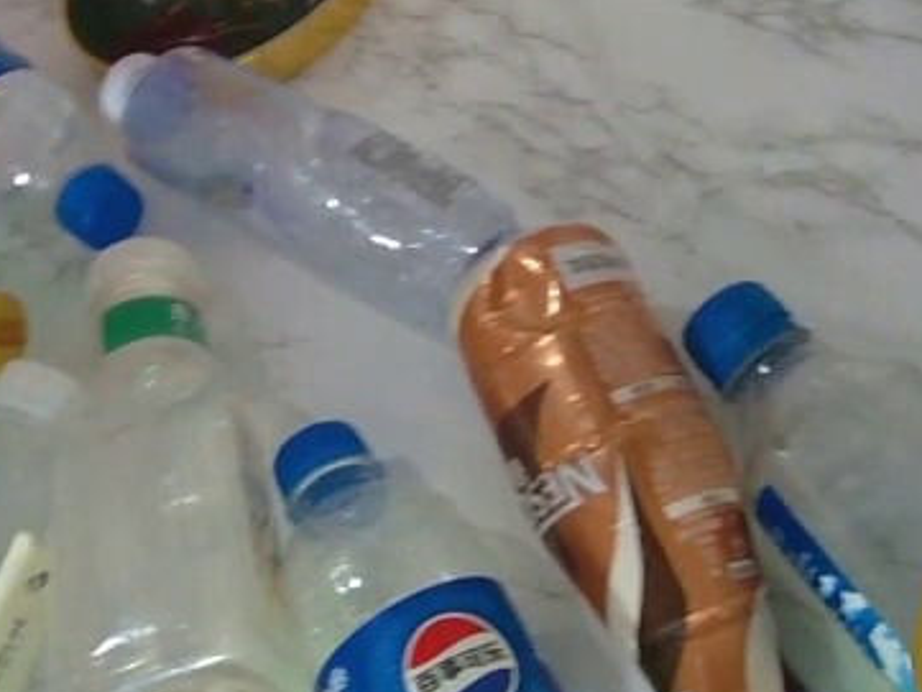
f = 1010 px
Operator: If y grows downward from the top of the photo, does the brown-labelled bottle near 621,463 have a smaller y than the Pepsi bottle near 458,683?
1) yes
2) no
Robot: 1
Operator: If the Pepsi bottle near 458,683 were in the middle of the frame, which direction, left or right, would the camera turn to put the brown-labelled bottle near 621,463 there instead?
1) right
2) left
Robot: 1
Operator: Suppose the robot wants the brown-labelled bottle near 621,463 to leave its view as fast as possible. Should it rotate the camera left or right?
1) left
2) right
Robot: 1
